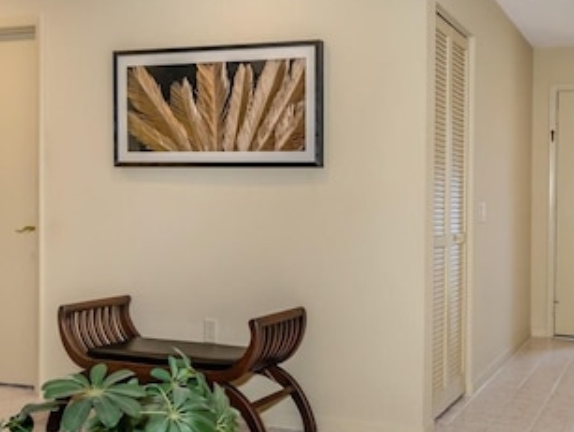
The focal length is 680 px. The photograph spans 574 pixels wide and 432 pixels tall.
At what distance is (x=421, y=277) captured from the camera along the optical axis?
3000 mm

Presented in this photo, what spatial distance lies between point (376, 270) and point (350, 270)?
0.43 feet

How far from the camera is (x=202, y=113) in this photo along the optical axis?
11.4 feet

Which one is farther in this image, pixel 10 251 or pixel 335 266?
pixel 10 251

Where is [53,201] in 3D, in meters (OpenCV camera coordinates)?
(-1.23, -0.08, 3.98)

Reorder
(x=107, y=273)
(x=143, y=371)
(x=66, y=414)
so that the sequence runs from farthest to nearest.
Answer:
(x=107, y=273) → (x=143, y=371) → (x=66, y=414)

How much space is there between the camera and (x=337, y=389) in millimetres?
3216

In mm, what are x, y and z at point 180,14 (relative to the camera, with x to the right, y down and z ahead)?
(-517, -1020, 3586)

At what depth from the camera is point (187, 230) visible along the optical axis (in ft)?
11.8

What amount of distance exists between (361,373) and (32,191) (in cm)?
225

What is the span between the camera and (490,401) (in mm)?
3627

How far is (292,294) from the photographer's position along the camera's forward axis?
332 centimetres

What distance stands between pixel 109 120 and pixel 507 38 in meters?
2.61

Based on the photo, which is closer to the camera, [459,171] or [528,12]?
[459,171]

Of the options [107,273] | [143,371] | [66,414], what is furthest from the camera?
[107,273]

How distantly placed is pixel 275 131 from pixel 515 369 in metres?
2.32

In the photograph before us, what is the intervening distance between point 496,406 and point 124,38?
2.76 metres

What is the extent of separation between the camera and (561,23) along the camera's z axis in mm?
4516

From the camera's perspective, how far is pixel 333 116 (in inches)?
126

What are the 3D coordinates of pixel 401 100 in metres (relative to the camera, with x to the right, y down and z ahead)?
(0.52, -0.52, 3.03)

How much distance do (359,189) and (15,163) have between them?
86.4 inches

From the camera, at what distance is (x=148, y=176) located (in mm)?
3697

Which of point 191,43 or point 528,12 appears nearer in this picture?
point 191,43
